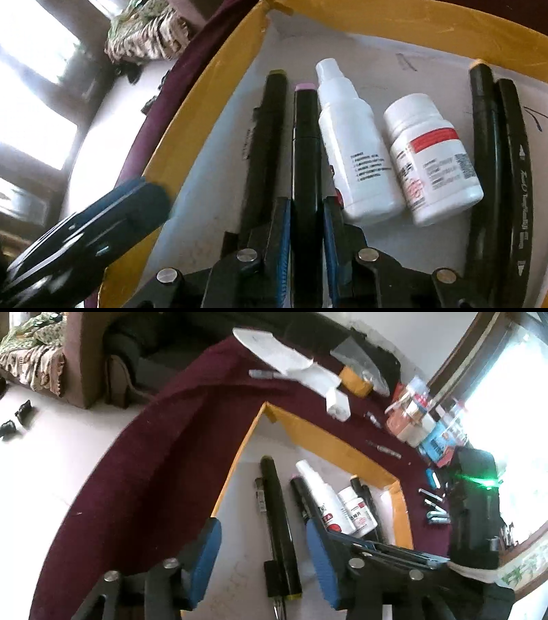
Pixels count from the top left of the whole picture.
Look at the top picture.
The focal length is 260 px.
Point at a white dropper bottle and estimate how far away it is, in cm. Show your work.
Pixel: (356, 150)
Edge pixels: (325, 149), (378, 131)
Size in the image = sqrt((378 - 325)**2 + (149 - 131)**2) = 56 px
Physical size ~ 2.5 cm
Depth = focal length * physical size / size in the image = 260 * 2.5 / 56 = 11.6 cm
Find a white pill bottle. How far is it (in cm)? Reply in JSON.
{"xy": [431, 159], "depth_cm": 9.3}
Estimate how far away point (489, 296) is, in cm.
7.4
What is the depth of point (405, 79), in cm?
14.3
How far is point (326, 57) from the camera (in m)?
0.168
